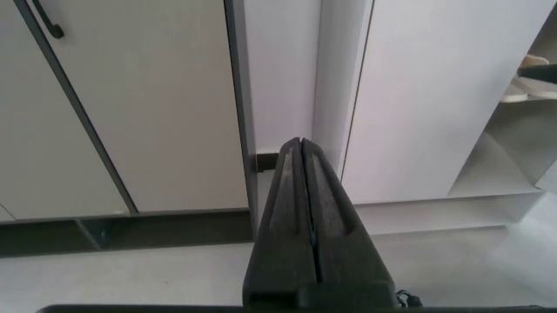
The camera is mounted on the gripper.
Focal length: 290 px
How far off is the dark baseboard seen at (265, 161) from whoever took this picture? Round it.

Roughly 88 centimeters.

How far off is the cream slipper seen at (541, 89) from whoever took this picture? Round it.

Roughly 55 centimeters.

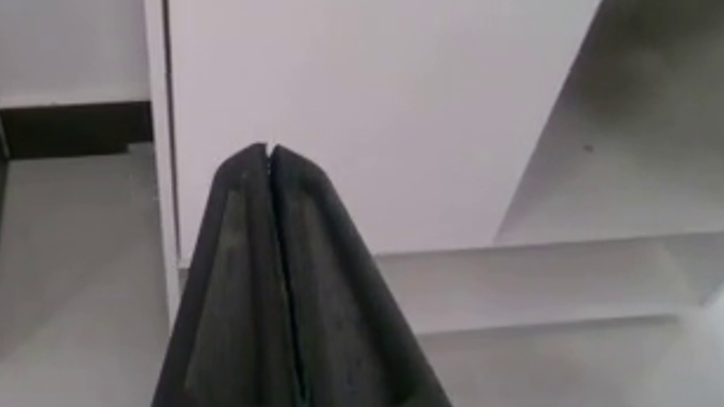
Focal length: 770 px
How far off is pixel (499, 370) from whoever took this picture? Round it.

Roughly 72 centimeters.

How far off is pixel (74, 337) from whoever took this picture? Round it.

Roughly 67 centimeters.

